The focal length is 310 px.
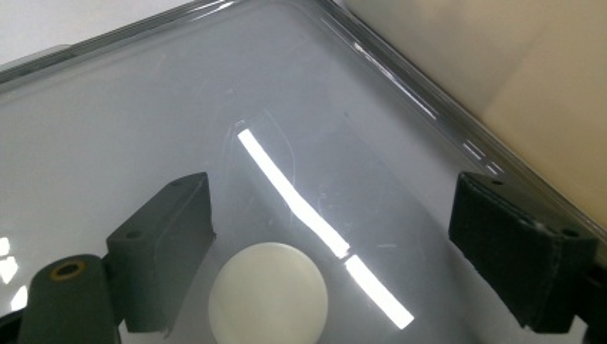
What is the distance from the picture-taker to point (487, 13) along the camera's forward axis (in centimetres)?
10.1

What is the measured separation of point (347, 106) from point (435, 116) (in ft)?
0.12

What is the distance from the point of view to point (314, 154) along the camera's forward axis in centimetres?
12.3

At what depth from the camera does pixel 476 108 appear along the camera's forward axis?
0.411ft

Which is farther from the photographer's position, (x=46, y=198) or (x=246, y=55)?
(x=246, y=55)

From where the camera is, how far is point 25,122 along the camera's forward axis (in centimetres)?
13.2

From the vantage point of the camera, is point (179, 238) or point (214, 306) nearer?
point (179, 238)

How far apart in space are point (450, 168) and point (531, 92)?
36 millimetres

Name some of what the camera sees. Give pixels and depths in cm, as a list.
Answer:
- grey tray (143, 108): 13.5 cm
- small cream disc (268, 295): 9.4 cm

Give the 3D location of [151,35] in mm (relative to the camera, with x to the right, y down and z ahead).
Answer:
(-77, -70, 158)

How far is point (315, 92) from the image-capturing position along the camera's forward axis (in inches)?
5.47

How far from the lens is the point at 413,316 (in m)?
0.10

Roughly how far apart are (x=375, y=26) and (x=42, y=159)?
0.516ft

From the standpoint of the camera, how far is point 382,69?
14.4cm

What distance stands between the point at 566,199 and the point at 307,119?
100 mm

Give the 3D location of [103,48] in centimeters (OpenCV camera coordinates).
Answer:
(-9.9, -6.2, 15.3)

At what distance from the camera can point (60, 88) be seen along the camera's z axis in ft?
0.46

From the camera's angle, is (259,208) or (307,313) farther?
(259,208)
